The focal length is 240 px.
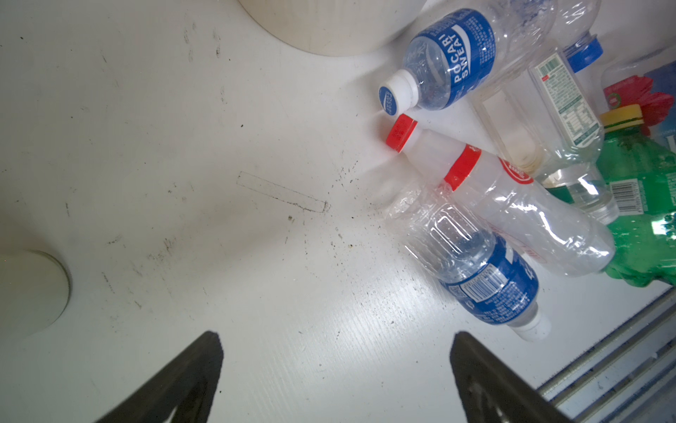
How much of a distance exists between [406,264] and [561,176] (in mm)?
161

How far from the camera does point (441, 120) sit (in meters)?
0.241

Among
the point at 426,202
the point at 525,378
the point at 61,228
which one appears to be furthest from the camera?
the point at 525,378

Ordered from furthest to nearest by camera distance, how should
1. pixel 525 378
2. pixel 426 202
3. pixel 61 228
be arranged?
pixel 525 378
pixel 61 228
pixel 426 202

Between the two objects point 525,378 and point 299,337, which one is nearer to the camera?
point 299,337

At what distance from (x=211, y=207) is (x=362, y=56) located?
0.199 m

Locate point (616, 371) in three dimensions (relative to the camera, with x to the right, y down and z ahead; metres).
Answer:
(0.301, 0.162, 0.253)

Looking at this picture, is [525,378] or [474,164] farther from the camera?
[525,378]

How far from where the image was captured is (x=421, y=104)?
21.2 centimetres

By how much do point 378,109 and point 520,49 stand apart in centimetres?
12.4

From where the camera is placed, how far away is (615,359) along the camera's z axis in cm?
25.4

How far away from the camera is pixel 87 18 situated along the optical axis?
0.679ft

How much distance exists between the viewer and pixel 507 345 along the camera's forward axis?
242 mm

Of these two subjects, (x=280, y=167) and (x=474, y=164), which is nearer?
(x=474, y=164)

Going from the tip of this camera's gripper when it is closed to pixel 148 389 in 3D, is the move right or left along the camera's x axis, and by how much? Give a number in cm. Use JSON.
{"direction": "left", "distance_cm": 5.2}

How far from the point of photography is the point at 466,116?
0.244 m

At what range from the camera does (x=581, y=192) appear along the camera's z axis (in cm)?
21.4

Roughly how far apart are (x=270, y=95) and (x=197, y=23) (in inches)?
3.53

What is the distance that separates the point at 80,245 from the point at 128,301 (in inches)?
2.33

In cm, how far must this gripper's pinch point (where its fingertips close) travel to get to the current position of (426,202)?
12.0

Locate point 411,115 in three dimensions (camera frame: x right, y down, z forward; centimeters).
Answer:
(7.6, -9.0, 23.8)

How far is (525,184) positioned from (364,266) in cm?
15.0

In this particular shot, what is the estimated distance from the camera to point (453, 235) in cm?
17.8

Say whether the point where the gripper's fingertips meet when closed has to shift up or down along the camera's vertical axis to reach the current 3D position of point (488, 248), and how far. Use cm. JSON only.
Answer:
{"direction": "up", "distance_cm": 2.4}

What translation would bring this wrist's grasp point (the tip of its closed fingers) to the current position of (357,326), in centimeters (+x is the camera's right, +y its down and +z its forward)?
(1.9, 5.3, 12.9)

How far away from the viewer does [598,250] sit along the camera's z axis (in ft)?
0.606

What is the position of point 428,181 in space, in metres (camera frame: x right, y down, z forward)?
(0.077, -0.023, 0.198)
